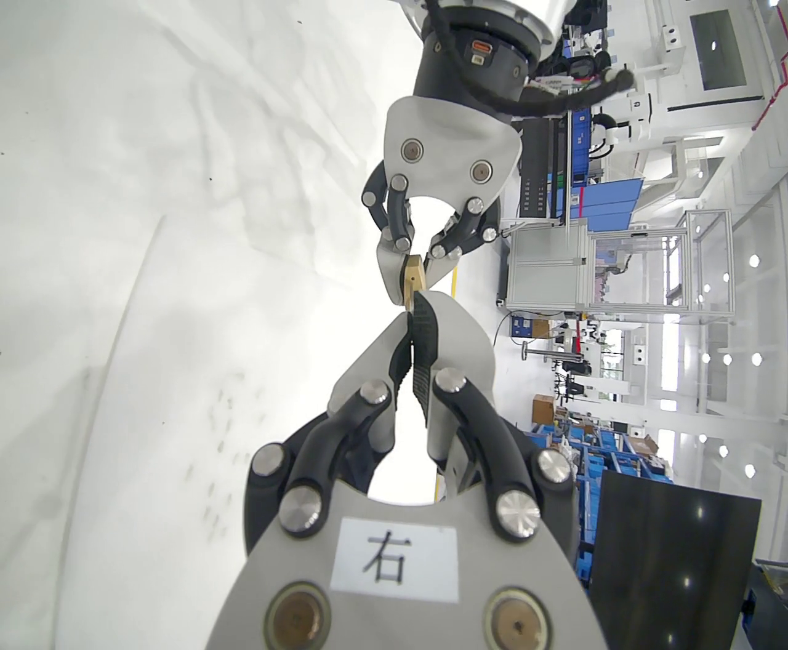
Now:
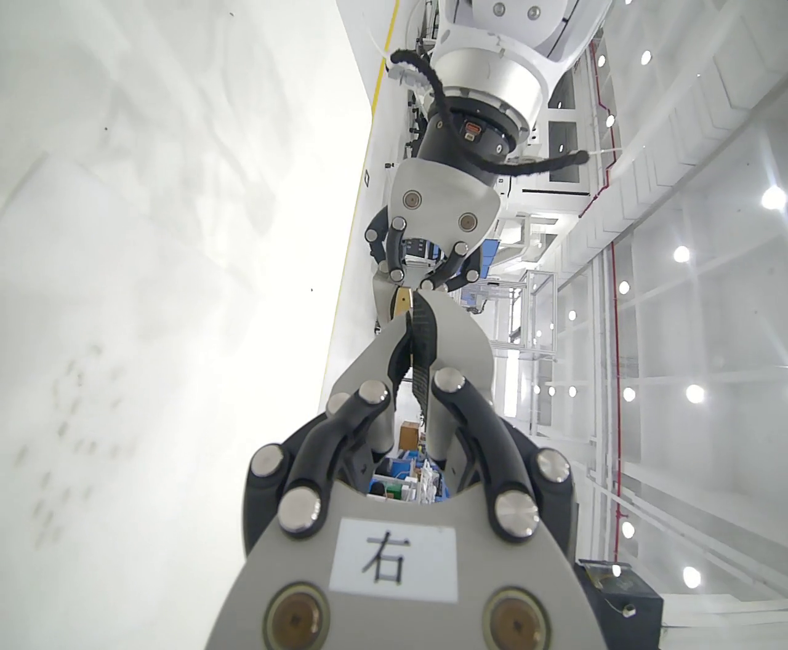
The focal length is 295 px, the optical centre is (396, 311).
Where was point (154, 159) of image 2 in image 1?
[258, 192]
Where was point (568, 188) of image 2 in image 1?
[732, 95]
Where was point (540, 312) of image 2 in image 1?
[708, 262]
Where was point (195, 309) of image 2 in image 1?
[316, 324]
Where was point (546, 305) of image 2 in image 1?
[717, 252]
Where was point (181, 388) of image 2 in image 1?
[313, 397]
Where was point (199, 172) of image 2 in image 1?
[300, 192]
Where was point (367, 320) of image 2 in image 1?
[488, 293]
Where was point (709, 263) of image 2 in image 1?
out of view
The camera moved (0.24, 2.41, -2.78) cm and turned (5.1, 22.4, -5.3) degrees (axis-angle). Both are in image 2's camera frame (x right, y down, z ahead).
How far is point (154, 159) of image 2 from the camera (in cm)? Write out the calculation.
Match in image 1: (258, 192)
Lens distortion: too large to triangulate
Estimated depth ~ 19.9 cm
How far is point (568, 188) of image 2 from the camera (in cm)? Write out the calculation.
Match in image 1: (732, 95)
Lens distortion: too large to triangulate
Estimated depth ~ 612.9 cm
